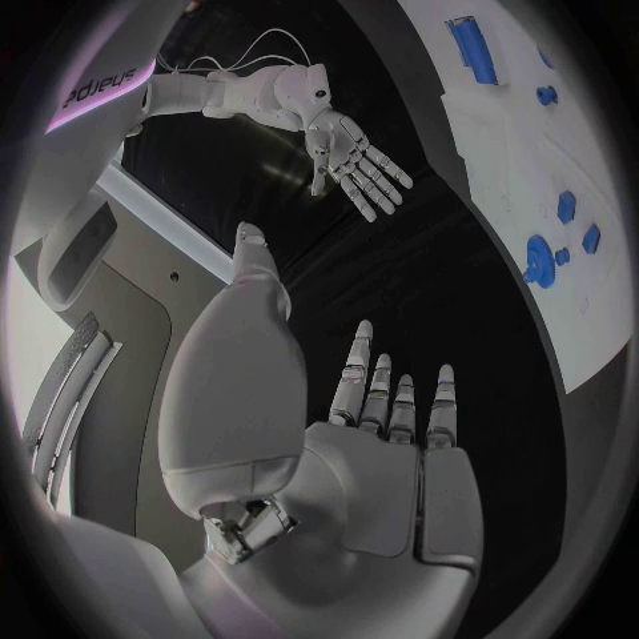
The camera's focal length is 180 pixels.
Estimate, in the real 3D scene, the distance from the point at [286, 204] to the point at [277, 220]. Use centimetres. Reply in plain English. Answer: Going straight from the point at [286, 204] to the point at [277, 220] covers 15.3cm.
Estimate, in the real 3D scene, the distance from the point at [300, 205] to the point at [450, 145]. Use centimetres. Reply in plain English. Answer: Going straight from the point at [300, 205] to the point at [450, 145] covers 123.9cm.
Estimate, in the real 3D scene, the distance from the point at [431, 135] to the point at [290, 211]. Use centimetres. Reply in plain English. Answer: Going straight from the point at [431, 135] to the point at [290, 211] covers 122.0cm.
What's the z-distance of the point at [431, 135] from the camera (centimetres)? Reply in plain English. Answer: The point at [431, 135] appears at a camera distance of 34.7cm.
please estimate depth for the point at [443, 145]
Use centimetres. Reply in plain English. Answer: The camera is separated from the point at [443, 145] by 31.9cm.
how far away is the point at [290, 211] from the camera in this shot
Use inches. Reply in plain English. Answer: The z-distance from the camera to the point at [290, 211] is 54.5in.
